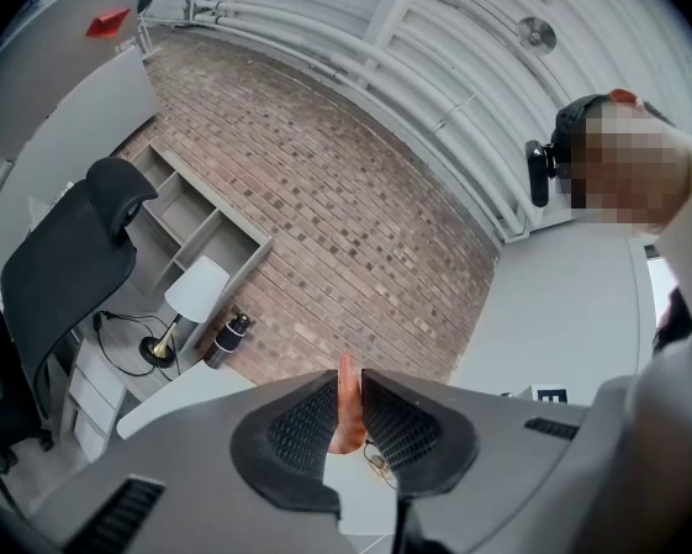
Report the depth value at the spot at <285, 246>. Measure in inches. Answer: 34 inches
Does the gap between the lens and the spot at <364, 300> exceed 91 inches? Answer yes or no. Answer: No
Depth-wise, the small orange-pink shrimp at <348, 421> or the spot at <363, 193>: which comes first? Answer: The small orange-pink shrimp at <348, 421>
